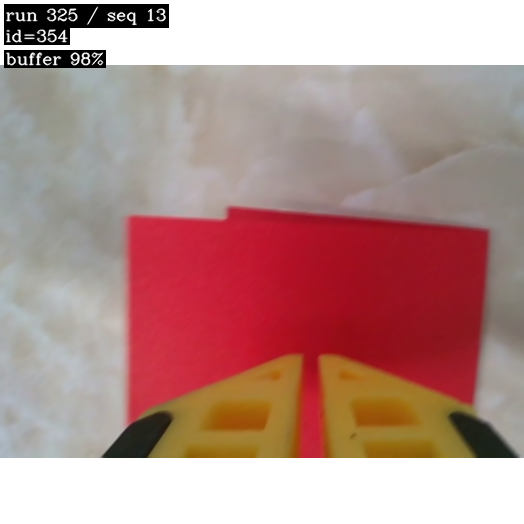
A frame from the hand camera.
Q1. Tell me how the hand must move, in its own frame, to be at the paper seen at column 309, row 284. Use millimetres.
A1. Left: 0mm / up: 0mm / forward: 39mm

